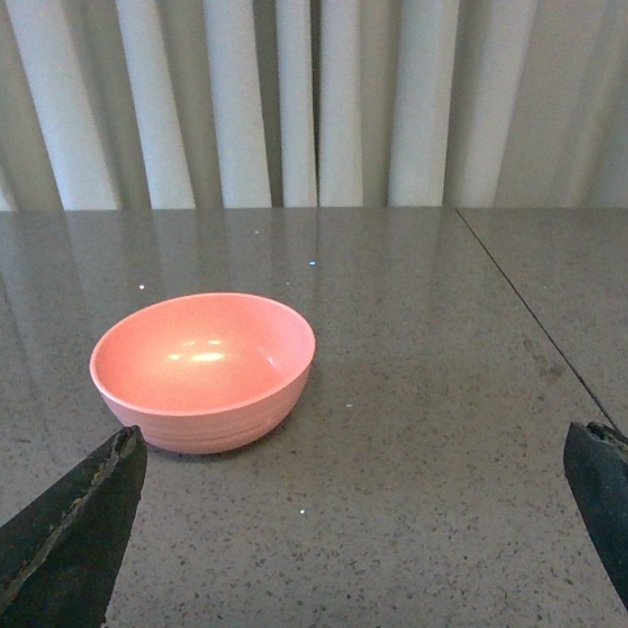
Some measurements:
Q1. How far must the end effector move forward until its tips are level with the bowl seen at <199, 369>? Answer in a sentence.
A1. The bowl seen at <199, 369> lies ahead of the gripper tips, along the gripper axis, by 23.3 cm.

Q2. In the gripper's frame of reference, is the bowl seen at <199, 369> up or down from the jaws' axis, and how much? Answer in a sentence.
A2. In the gripper frame, the vertical correction needed to align with the bowl seen at <199, 369> is 15.0 cm down.

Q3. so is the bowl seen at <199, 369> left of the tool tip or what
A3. yep

